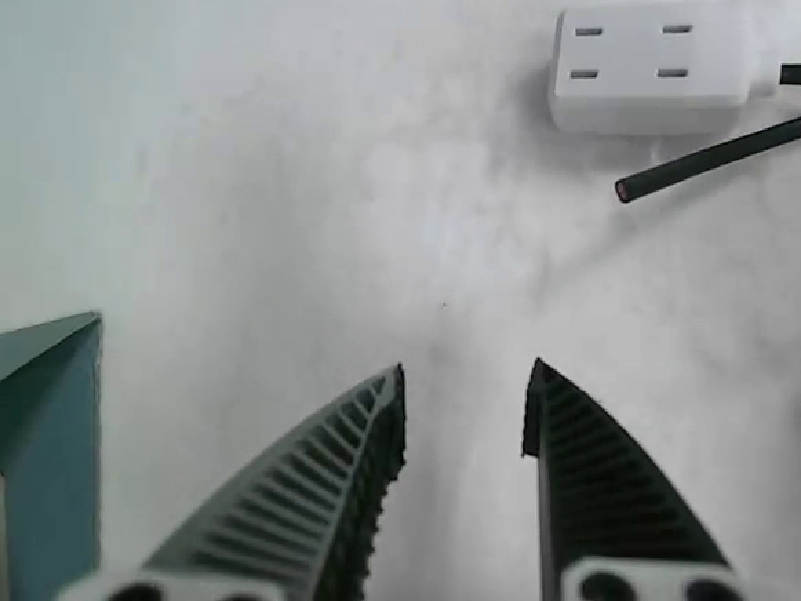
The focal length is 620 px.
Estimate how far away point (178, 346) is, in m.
0.201
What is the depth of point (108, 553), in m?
0.194
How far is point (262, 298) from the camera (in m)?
0.195
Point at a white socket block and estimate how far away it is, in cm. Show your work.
Location: (641, 69)
Edges: (552, 68), (779, 68)
Apparent size = 779 - 552 = 227 px
Physical size ≈ 5.6 cm
Depth = focal length * physical size / apparent size = 620 * 5.6 / 227 = 15.3 cm
